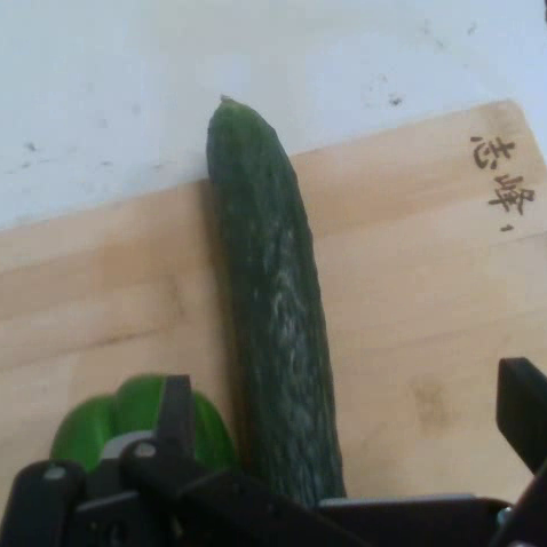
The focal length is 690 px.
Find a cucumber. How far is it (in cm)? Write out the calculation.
Location: (280, 337)
Edge pixels: (232, 306), (320, 294)
Span in pixels = √((320 − 232)² + (306 − 294)²) = 89 px
Physical span ≈ 3.6 cm
Distance = focal length × physical span ÷ span in pixels = 690 × 3.6 ÷ 89 = 27.9 cm
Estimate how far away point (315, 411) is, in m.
0.263
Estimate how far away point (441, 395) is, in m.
0.301
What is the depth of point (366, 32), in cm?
38.2
